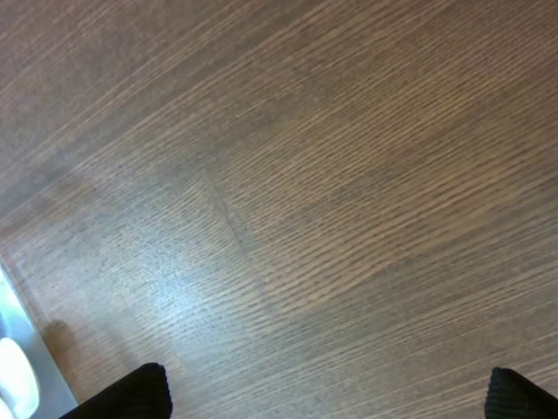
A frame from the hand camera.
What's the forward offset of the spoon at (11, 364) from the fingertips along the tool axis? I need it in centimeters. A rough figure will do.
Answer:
14 cm more.
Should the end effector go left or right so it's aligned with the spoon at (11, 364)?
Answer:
Left!
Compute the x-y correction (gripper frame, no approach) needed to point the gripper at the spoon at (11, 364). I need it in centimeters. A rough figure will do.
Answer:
Move 21 cm to the left and 12 cm down.
